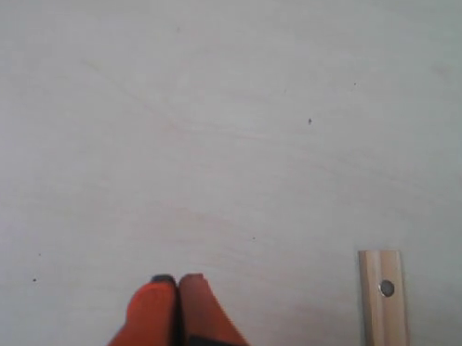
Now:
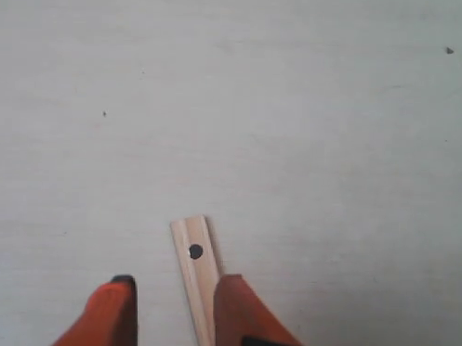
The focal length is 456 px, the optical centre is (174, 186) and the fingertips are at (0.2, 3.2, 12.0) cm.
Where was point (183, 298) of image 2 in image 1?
[361, 334]
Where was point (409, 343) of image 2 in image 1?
out of view
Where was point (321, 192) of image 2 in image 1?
out of view
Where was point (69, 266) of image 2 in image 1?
[253, 274]
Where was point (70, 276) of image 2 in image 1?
[253, 285]
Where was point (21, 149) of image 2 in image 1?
[222, 143]
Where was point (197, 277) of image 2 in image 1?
[384, 316]
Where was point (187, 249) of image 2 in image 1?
[378, 283]
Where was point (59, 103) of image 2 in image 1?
[265, 102]
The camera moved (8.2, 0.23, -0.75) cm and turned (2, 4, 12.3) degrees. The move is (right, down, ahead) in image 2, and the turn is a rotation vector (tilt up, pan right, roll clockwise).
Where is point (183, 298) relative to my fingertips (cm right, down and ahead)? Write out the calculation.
Same point in image 1: (361, 334)
Lens distortion: small
With the camera's turn undone = (361, 334) rotated by (-2, -4, -12.3) degrees = (355, 308)
Disparity in x = 355 - 183 = 172 px
Pixels from centre = 355 - 174 = 181 px
Depth = (focal length * move right - pixels from centre * move ahead) / disparity = (456 * 8.2 - 181 * (-0.75)) / 172 = (3739.2 - (-135.75)) / 172 = 3874.95 / 172 = 22.5 cm
Right of the camera = (x - centre x) * depth / focal length = (183 - 174) * 22.5 / 456 = 0.4 cm
Down from the camera = (y - centre y) * depth / focal length = (298 - 186) * 22.5 / 456 = 5.5 cm
Offset = (right, down, depth) - fingertips = (0.4, 5.5, 22.5) - (0.2, 3.2, 12.0) = (0.2, 2.3, 10.5) cm
Between the fingers? no
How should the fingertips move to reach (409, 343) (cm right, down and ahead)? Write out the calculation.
Same point in image 1: out of view, so can't triangulate
Depth by eye ~ 24.5 cm
Right of the camera = (x - centre x) * depth / focal length = (409 - 174) * 24.5 / 456 = 12.6 cm
Down from the camera = (y - centre y) * depth / focal length = (343 - 186) * 24.5 / 456 = 8.4 cm
Offset = (right, down, depth) - fingertips = (12.6, 8.4, 24.5) - (0.2, 3.2, 12.0) = (12.4, 5.2, 12.5) cm
Between the fingers? no
